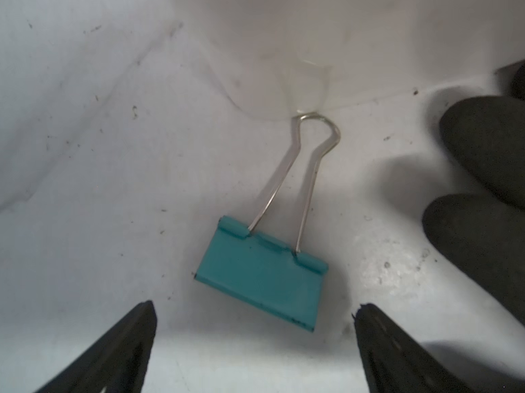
Where's the glove at pixel (513,240) relative to the claw, left or right? -> right
What is the distance between the camera and the teal binder clip at pixel (262,271)? -> 9.6 cm
Estimate the sideways and vertical offset of the teal binder clip at pixel (262,271) from the gripper's line of sight. -> right: 0.1 cm; up: 1.5 cm
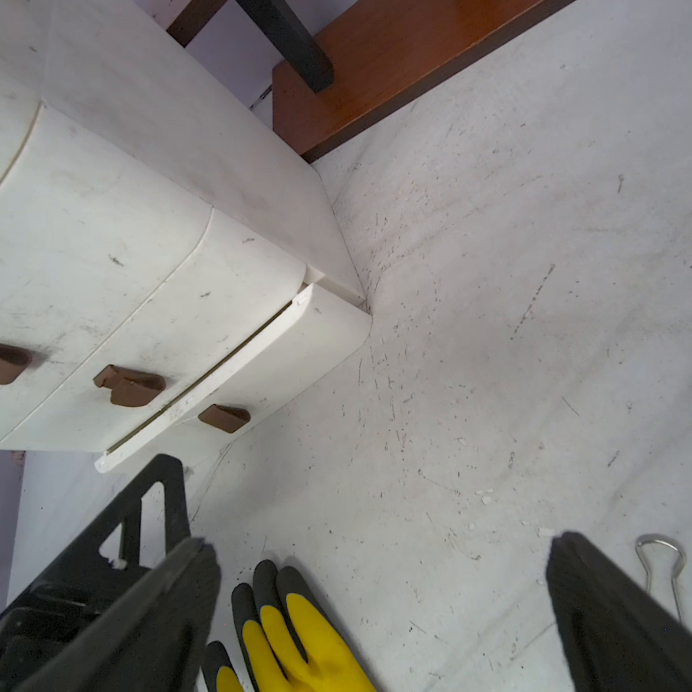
Where's the drawer at pixel (237,280) relative to the claw, left or right? -> left
What is the distance between the camera and the glove at pixel (304,649)? -> 27.0 cm
Estimate the sideways and vertical offset of the glove at pixel (304,649) from the gripper's line of sight. -> left: 5.1 cm; down: 21.5 cm
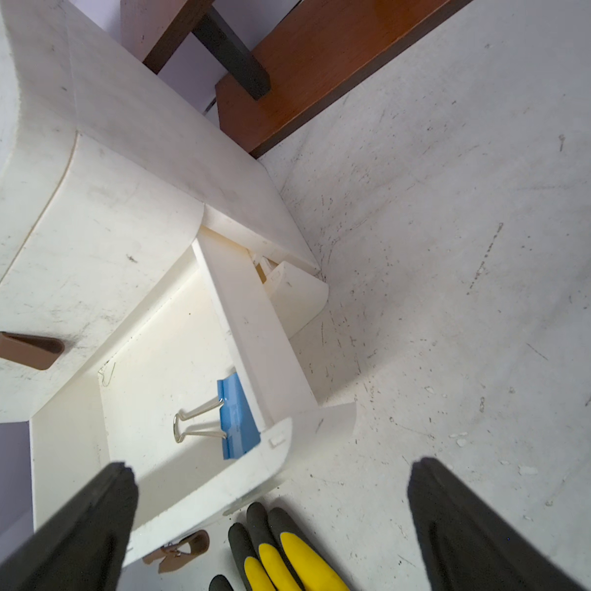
What is the distance between the camera and the glove at pixel (275,555)? -> 26.6 cm
Estimate the sideways and vertical offset of the glove at pixel (275,555) from the gripper's line of sight. -> right: 0.5 cm; down: 20.9 cm
